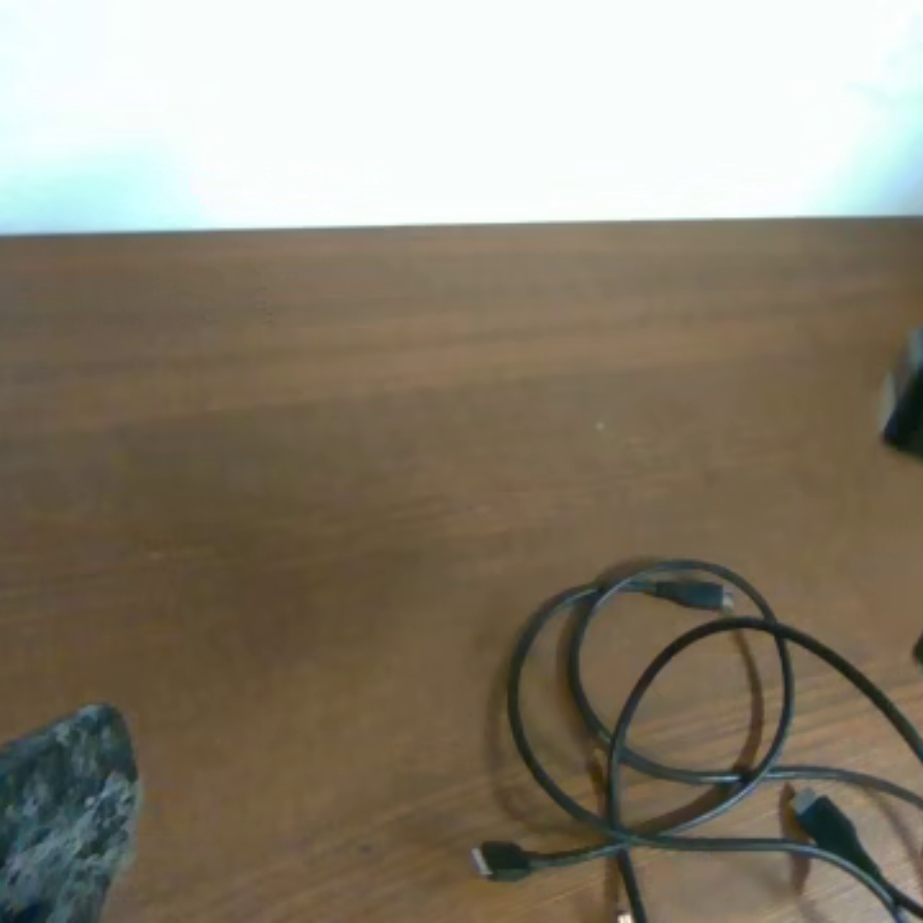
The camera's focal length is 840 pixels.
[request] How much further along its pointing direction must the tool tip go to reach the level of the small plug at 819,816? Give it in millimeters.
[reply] 235mm more.
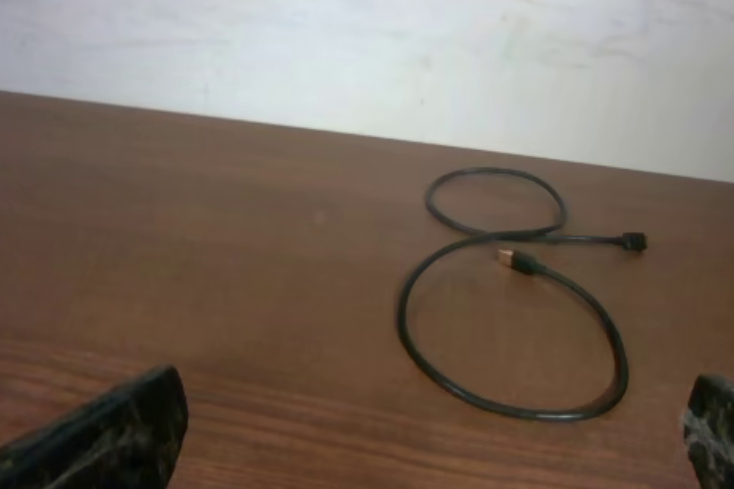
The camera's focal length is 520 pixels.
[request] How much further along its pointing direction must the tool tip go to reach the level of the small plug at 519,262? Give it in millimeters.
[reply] 292mm more.
